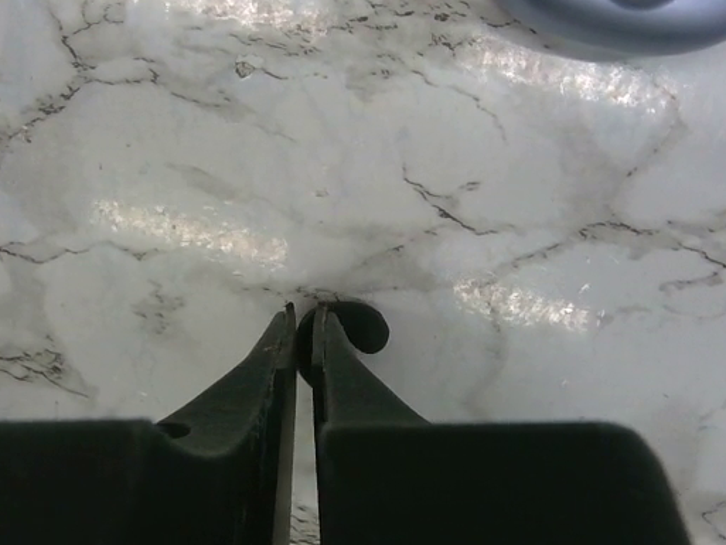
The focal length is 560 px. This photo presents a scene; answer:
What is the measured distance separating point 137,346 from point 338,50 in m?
0.104

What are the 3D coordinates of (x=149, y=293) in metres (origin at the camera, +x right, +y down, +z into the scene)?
(-0.063, 0.006, 0.160)

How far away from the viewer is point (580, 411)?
16.6 centimetres

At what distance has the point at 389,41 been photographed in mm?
137

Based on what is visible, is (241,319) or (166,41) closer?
(166,41)

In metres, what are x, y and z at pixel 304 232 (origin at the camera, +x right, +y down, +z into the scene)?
(-0.016, -0.011, 0.153)

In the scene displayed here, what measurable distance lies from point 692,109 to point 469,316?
0.076 meters

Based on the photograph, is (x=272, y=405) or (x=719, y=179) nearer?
(x=272, y=405)

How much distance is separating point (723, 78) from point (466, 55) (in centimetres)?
6.3

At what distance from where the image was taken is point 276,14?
136 millimetres

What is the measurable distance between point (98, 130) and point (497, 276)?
11.6 cm

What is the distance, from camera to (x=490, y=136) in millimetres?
144

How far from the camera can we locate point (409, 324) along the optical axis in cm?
16.0

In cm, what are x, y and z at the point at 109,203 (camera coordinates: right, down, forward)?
(-7.2, -2.0, 15.2)

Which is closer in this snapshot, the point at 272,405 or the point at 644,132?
the point at 272,405

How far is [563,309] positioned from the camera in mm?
157

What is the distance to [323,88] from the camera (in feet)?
0.464

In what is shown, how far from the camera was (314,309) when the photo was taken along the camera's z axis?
15.8 cm

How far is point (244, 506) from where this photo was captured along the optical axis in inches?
2.13

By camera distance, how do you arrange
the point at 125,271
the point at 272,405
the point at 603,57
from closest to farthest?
the point at 272,405 → the point at 603,57 → the point at 125,271

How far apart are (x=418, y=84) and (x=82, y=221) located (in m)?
0.101

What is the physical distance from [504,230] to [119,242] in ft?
0.354

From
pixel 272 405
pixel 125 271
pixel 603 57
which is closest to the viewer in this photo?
pixel 272 405
